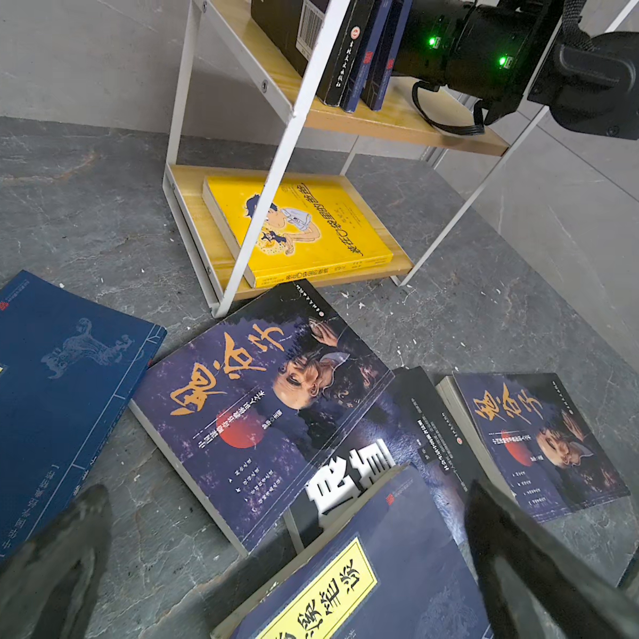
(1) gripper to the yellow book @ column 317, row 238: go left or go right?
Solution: right
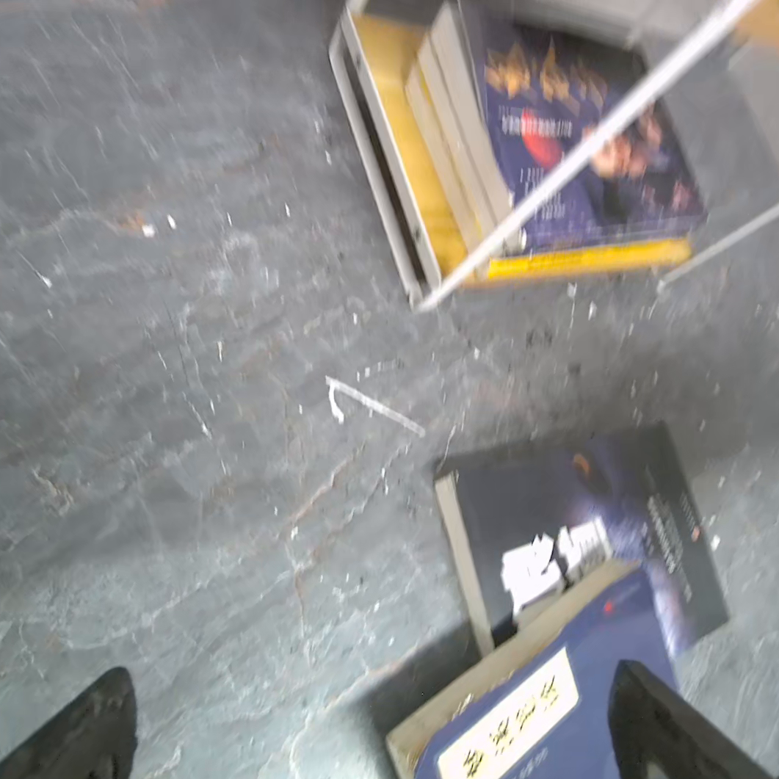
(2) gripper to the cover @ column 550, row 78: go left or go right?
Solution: right
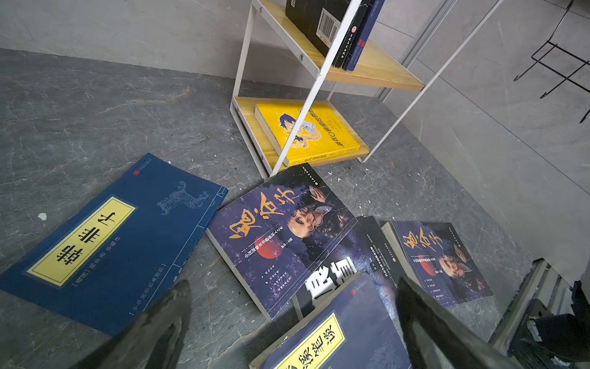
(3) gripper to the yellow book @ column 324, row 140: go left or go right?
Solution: right
